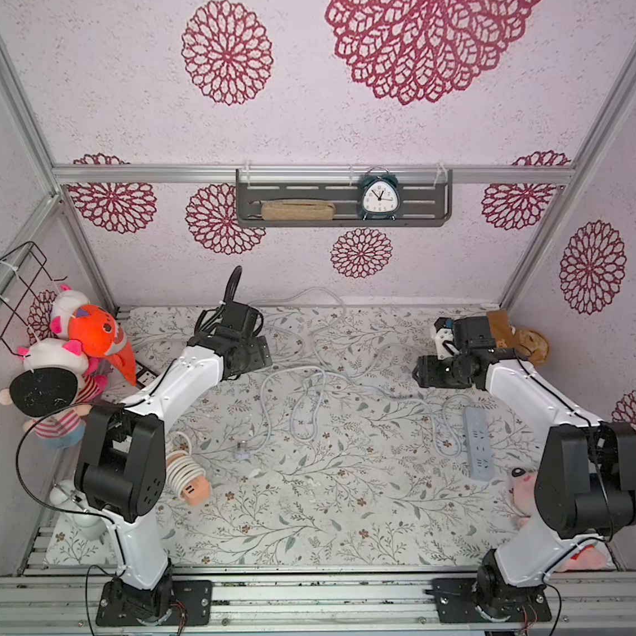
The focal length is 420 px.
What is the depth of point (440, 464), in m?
0.93
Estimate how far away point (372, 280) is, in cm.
122.7
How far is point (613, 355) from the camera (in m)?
0.88
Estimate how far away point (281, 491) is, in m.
0.89
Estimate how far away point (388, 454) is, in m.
0.95
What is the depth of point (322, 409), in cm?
102.3
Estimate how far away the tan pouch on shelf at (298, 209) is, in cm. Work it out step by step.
Edge pixels: (260, 209), (335, 209)
Physical size: about 16.4 cm
Apparent size = 335 - 260 = 75 px
Distance from the camera = focal length * physical size / apparent size = 420 * 16.4 / 75 = 91.8 cm
